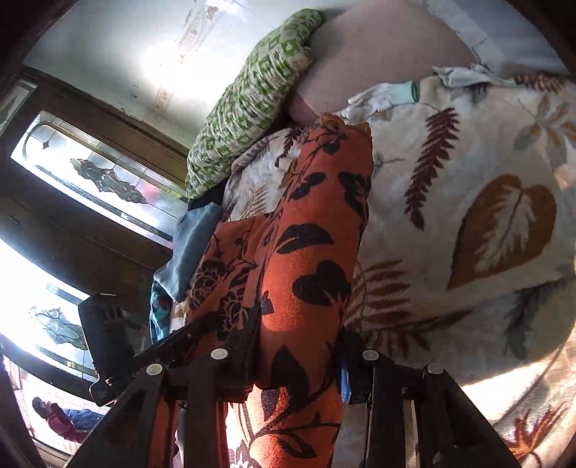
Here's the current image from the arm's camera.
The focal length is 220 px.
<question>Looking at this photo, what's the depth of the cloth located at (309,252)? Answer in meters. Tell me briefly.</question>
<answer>Roughly 0.109m from the viewpoint.</answer>
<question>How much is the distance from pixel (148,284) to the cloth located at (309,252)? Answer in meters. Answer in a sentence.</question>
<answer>The distance is about 1.219m.</answer>
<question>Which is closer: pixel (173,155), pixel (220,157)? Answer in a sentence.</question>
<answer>Pixel (220,157) is nearer the lens.</answer>
